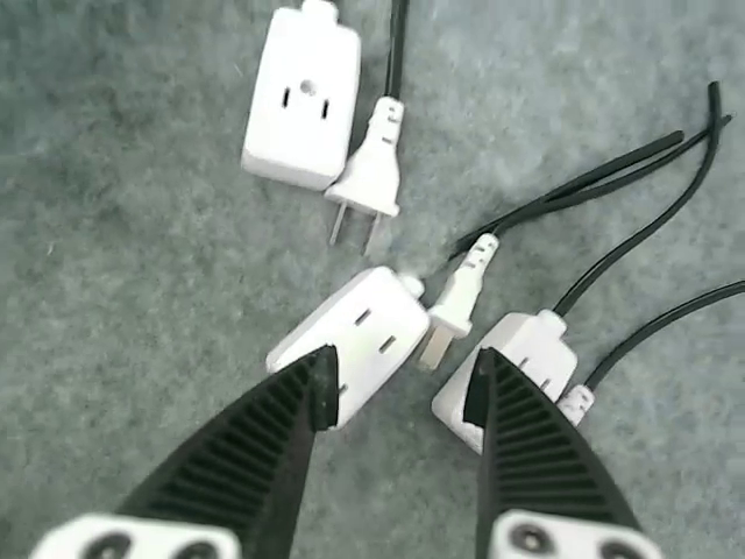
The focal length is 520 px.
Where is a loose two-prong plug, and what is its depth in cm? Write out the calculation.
Location: (452, 304)
Edge pixels: (434, 368), (475, 242)
Span in pixels = √((475 − 434)² + (368 − 242)²) = 133 px
Real span ≈ 4.8 cm
Distance from the camera = focal length × real span ÷ span in pixels = 520 × 4.8 ÷ 133 = 18.8 cm
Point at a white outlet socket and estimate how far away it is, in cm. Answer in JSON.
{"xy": [350, 338], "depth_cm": 16.1}
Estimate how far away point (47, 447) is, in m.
0.16
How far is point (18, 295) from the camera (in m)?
0.15
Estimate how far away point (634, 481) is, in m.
0.21
